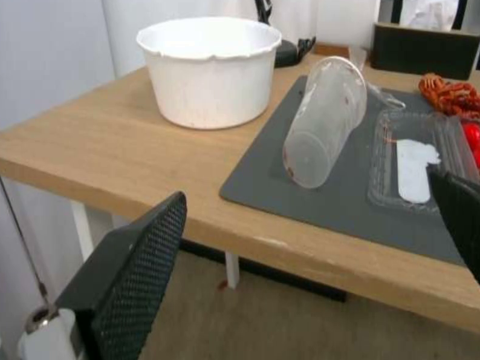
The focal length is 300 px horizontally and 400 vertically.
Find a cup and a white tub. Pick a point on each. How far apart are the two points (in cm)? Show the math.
Cup: pixel (333, 106), depth ≈ 34.8 cm
White tub: pixel (210, 64), depth ≈ 38.6 cm
Gap across the image ≈ 16.2 cm
Depth gap = 38.6 - 34.8 = 3.8 cm
Distance = sqrt(gap across the image^2 + depth gap^2) = sqrt(16.2^2 + 3.8^2) = 16.6 cm
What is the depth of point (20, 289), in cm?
102.3
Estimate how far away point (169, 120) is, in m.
0.454
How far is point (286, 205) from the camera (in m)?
0.316
